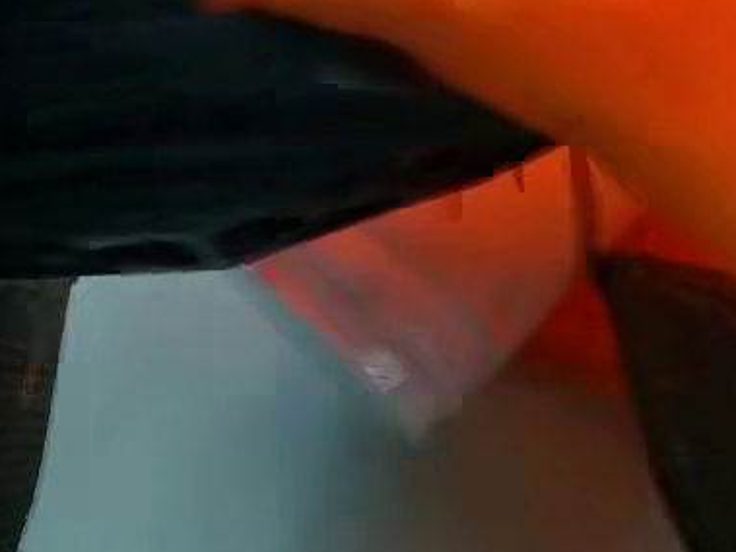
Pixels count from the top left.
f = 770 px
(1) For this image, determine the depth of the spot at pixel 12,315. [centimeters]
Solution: 6.9 cm
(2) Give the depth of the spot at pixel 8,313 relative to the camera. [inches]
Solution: 2.7 in
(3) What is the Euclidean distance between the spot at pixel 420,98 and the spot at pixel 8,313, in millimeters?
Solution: 42 mm
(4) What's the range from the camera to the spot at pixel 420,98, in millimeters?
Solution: 60 mm
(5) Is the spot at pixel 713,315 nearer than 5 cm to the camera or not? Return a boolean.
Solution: False
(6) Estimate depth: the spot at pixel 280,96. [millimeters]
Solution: 56 mm
